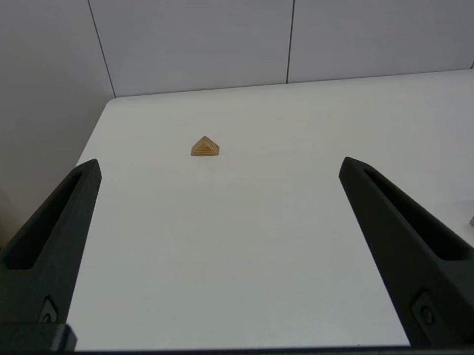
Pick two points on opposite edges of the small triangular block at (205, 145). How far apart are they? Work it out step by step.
Actual size ≈ 4.3 cm
Edge pixels: (193, 145), (218, 145)
Size in the image = 218 − 193 = 25 px
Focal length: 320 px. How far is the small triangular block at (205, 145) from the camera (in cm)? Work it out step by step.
Depth = focal length × actual size ÷ size in the image = 320 × 4.3 ÷ 25 = 55.0 cm
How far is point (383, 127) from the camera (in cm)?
56.4
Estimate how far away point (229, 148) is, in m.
0.55
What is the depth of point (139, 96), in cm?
73.1
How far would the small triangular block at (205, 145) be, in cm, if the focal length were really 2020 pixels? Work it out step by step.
Depth = focal length × actual size ÷ size in the image = 2020 × 4.3 ÷ 25 = 347.4 cm
